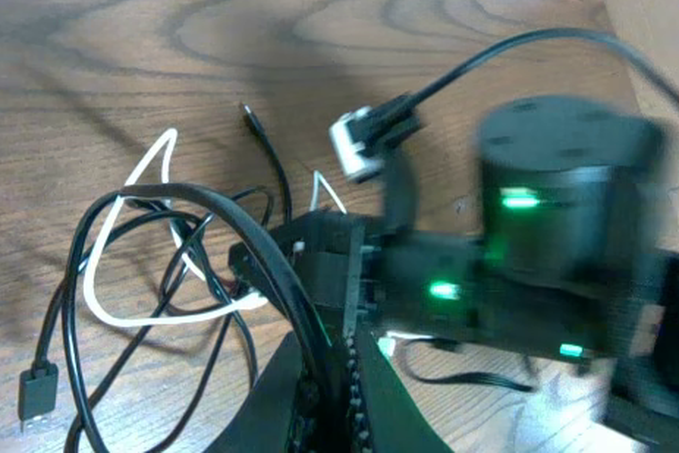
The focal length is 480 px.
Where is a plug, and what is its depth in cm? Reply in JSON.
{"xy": [37, 378], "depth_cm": 26.9}
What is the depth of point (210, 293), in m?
0.346
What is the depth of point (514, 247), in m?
0.185
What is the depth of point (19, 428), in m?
0.269
